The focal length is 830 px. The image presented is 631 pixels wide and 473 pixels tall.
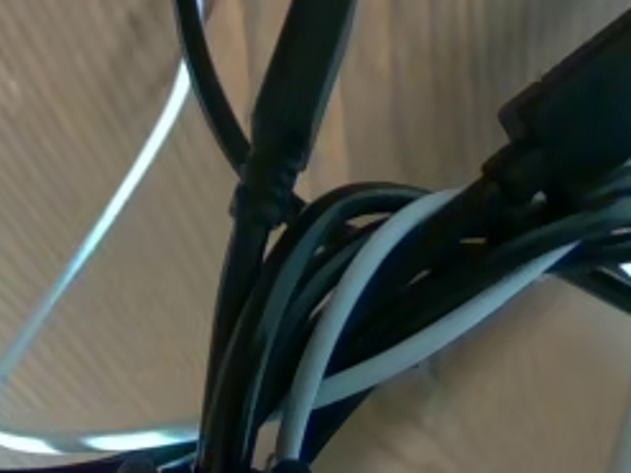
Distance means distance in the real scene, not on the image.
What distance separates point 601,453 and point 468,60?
0.51 metres

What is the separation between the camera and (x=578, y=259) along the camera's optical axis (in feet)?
0.36

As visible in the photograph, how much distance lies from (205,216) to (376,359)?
19.2 centimetres

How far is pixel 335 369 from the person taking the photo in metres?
0.10

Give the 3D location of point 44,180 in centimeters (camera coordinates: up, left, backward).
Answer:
(1.7, 8.1, -23.9)

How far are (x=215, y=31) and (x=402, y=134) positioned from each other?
0.308ft

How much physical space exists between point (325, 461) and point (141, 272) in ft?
0.74

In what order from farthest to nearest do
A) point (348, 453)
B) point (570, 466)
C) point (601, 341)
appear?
point (570, 466) → point (601, 341) → point (348, 453)

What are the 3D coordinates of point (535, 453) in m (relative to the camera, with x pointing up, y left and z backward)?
(-0.158, -0.157, -0.630)

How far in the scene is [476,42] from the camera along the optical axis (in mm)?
286

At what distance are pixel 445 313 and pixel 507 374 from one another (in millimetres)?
415

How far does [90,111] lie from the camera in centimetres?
23.0

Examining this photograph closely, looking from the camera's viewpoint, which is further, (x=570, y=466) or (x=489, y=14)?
(x=570, y=466)

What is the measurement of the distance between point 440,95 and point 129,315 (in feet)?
0.45

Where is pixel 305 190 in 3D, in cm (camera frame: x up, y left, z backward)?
(1.7, 0.5, -30.0)

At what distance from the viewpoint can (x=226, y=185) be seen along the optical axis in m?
0.28

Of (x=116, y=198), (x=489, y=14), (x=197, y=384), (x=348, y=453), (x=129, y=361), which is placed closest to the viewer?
(x=116, y=198)

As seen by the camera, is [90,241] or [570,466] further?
[570,466]

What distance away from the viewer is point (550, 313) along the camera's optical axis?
1.528 feet

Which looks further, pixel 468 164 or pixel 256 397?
pixel 468 164

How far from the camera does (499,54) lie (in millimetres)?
296

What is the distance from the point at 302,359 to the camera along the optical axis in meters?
0.09

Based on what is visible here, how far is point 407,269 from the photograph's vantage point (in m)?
0.10
